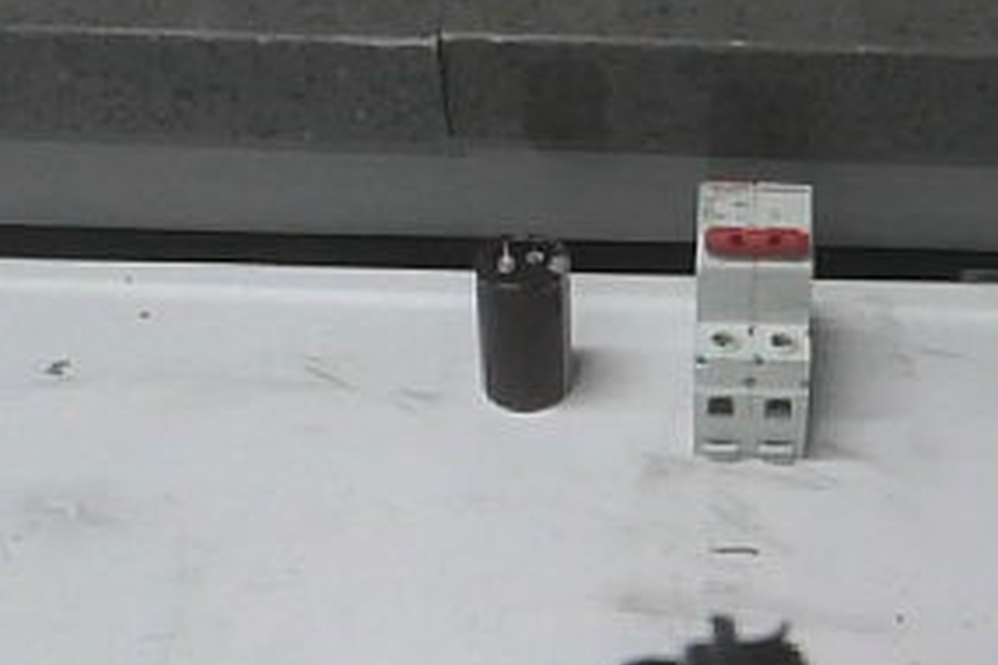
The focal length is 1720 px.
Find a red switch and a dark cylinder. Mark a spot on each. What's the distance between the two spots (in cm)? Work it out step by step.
Red switch: pixel (751, 323), depth ≈ 52.4 cm
Dark cylinder: pixel (523, 323), depth ≈ 54.0 cm
Offset in the image plane ≈ 7.1 cm
Depth offset = 54.0 - 52.4 = 1.6 cm
Total distance = sqrt(offset in the image plane^2 + depth offset^2) = sqrt(7.1^2 + 1.6^2) = 7.3 cm
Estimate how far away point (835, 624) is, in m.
0.49
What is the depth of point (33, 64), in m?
0.57
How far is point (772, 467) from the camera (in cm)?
54.0
